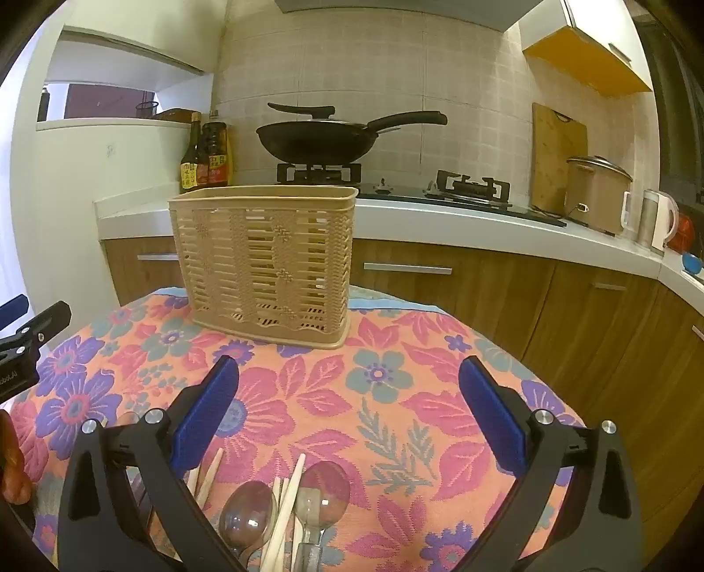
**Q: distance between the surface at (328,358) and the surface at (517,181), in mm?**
1026 mm

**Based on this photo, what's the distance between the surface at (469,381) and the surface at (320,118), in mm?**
700 mm

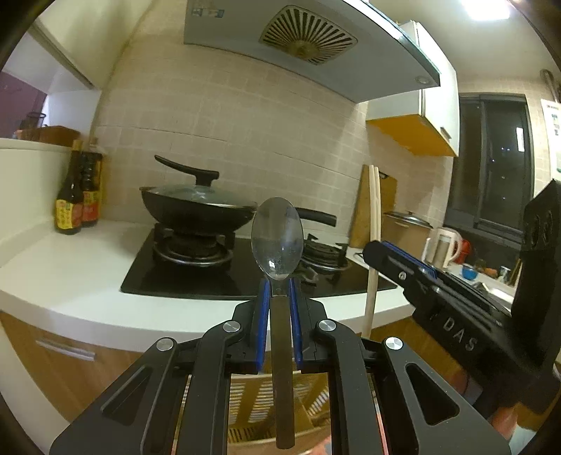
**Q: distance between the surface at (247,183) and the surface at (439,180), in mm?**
1214 mm

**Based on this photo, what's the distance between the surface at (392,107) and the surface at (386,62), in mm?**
339 mm

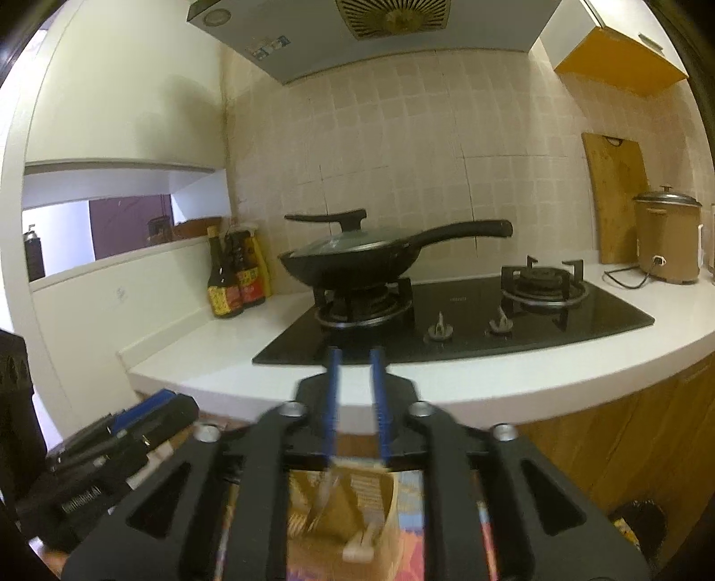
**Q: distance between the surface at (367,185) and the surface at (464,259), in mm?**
374 mm

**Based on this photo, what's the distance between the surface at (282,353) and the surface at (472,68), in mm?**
979 mm

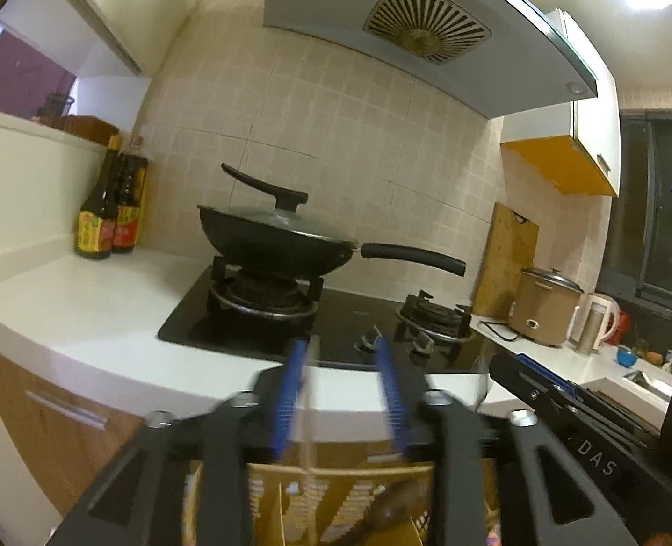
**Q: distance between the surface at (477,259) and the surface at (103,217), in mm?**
1179 mm

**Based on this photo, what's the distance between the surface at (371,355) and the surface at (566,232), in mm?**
1281 mm

